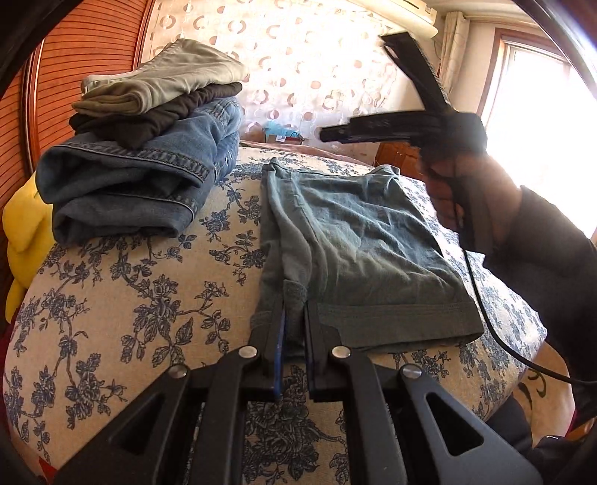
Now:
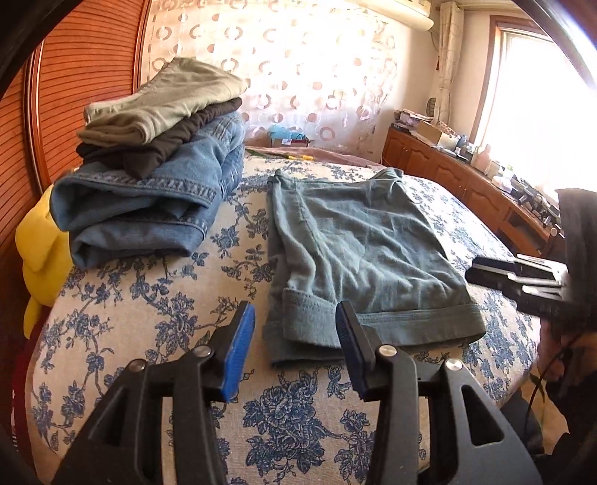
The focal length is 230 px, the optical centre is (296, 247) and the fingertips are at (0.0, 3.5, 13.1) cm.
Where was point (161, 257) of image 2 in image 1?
[146, 237]
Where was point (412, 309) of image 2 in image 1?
[410, 304]
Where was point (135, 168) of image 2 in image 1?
[127, 138]
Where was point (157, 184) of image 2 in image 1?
[148, 156]
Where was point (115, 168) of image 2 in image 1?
[107, 139]
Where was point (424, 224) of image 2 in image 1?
[421, 221]
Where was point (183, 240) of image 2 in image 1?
[171, 218]
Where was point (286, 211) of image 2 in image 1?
[280, 198]
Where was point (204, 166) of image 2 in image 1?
[199, 142]
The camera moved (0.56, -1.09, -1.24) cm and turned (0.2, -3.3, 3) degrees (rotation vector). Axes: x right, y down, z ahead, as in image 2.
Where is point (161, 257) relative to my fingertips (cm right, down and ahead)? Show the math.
In image 1: (146, 237)
Lens distortion: too large to triangulate
Depth ~ 19.0 cm
Right of the camera ~ -12.8 cm
Down from the camera ~ 0.9 cm
Offset = (right, down, depth) - fingertips = (-12.8, 0.9, 19.0) - (0.0, 3.5, 13.1) = (-12.8, -2.6, 5.9) cm
Is that point where the fingertips would close? no
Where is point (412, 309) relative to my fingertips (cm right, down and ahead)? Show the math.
In image 1: (410, 304)
Lens distortion: large, but it mostly cancels out here
Corrected for the turn = (410, 304) rotated by (-0.2, 3.3, -3) degrees = (430, 300)
Disparity in x = 430 - 412 = 18 px
Pixels from centre = 430 - 296 = 134 px
Depth = (focal length * move right - pixels from centre * move ahead) / disparity = (230 * 0.56 - 134 * (-1.24)) / 18 = (128.8 - (-166.16)) / 18 = 294.96 / 18 = 16.4 cm
Right of the camera ~ 9.3 cm
Down from the camera ~ 5.0 cm
Offset = (right, down, depth) - fingertips = (9.3, 5.0, 16.4) - (0.0, 3.5, 13.1) = (9.3, 1.5, 3.3) cm
Is that point where the fingertips would close? no
